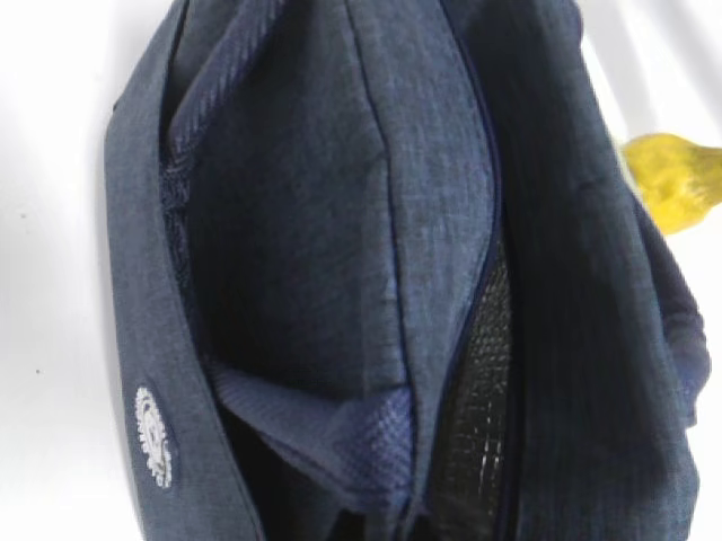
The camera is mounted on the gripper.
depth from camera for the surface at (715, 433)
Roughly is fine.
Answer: 39 centimetres or so.
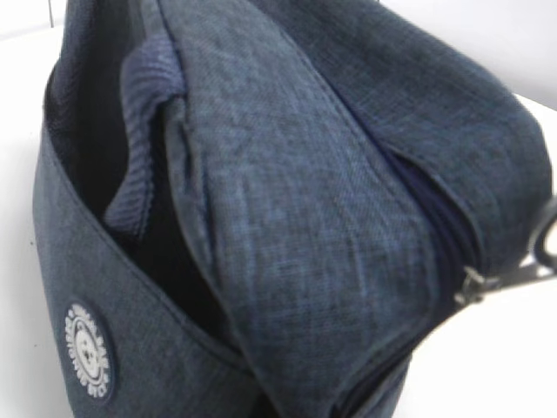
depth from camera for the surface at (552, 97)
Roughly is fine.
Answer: 53 centimetres or so.
